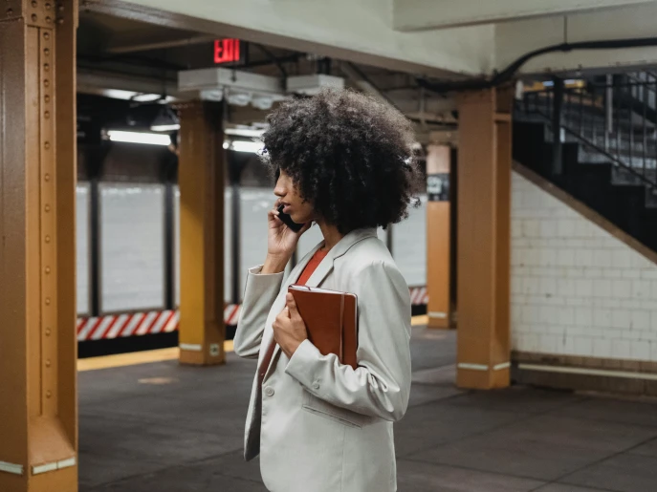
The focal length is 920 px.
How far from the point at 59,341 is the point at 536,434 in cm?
426

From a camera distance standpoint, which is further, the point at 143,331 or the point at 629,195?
the point at 143,331

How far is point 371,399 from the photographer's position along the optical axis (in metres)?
2.31

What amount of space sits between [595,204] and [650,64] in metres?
1.84

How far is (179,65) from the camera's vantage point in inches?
438

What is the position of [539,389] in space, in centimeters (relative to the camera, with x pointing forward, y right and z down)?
(1046, 241, 164)

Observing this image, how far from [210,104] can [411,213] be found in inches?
293

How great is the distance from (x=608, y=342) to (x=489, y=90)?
308 centimetres

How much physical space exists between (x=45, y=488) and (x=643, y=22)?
22.7ft

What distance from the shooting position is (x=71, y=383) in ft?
19.3

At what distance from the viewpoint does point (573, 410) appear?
916 centimetres

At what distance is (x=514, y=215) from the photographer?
1078 cm

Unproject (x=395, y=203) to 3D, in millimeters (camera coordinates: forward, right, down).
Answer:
(2579, 189, -121)

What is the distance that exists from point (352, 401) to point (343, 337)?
170 millimetres

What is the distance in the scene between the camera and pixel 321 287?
2516 millimetres

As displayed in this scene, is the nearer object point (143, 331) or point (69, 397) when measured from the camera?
point (69, 397)

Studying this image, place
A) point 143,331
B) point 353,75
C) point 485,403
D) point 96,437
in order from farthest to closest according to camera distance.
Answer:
point 143,331
point 353,75
point 485,403
point 96,437

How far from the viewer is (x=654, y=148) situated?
13.2 metres

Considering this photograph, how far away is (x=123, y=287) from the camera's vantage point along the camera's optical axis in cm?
1357

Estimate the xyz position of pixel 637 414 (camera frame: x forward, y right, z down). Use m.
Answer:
(8.98, 3.03, 1.65)

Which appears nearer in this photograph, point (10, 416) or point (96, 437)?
point (10, 416)

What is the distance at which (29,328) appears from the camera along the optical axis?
5.66 m

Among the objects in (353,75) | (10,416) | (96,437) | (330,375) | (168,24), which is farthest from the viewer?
(353,75)
